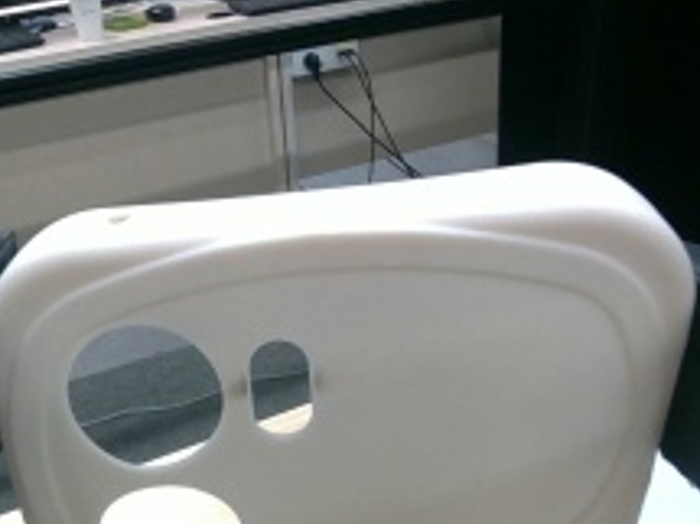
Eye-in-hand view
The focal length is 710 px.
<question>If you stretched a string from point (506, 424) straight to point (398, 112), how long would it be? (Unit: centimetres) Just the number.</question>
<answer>179.4</answer>
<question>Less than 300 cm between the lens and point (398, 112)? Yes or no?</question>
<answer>yes</answer>
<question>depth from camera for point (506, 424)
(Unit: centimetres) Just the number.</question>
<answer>8.8</answer>
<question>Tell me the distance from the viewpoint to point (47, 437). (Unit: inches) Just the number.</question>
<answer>3.1</answer>
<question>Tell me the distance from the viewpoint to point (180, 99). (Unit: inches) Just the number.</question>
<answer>61.7</answer>
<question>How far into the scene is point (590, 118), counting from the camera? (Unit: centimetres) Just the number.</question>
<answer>140.8</answer>
